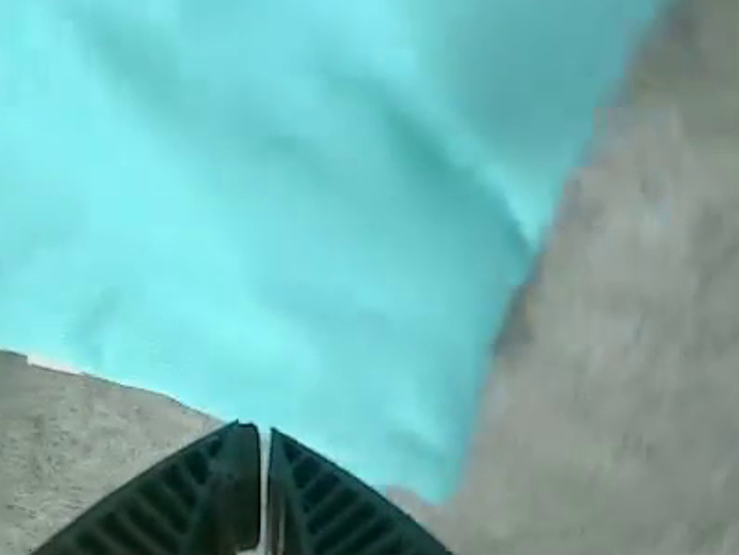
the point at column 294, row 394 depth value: 8.7 inches
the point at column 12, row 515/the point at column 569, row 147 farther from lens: the point at column 12, row 515
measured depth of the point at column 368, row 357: 8.6 inches
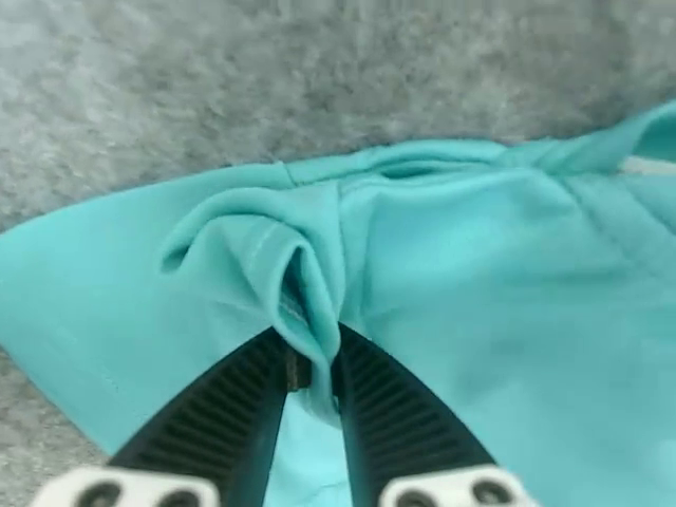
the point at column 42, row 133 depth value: 4.4 inches
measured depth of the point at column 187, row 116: 4.3 inches
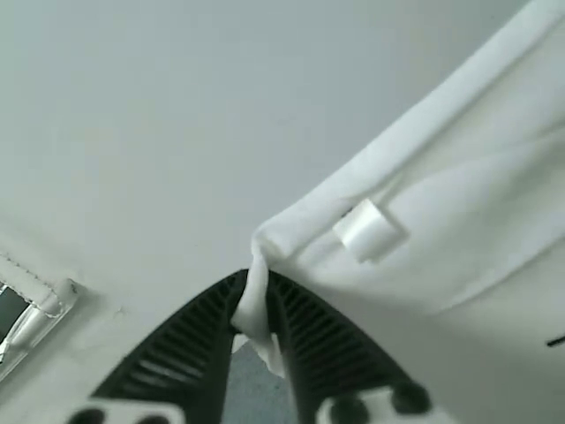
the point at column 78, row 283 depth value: 22.6 inches
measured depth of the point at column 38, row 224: 20.8 inches
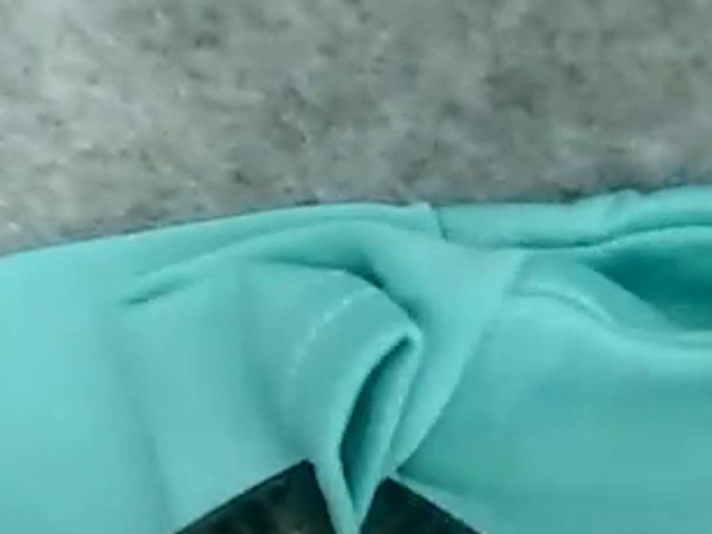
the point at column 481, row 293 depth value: 4.7 inches
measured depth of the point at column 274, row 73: 4.7 inches
